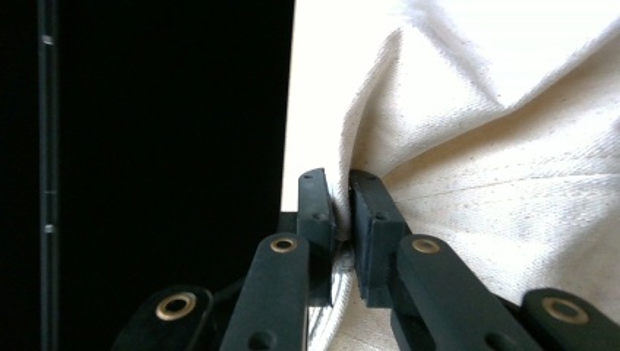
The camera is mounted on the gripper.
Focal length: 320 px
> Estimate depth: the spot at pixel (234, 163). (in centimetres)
106.3 centimetres
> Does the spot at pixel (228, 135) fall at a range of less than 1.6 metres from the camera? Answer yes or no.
yes
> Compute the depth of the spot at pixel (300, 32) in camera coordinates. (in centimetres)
57.3 centimetres
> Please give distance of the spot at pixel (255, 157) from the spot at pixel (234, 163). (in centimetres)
7.1 centimetres
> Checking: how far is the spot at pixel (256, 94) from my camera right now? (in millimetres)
1050 millimetres
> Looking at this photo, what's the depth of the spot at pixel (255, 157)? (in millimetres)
1083 millimetres
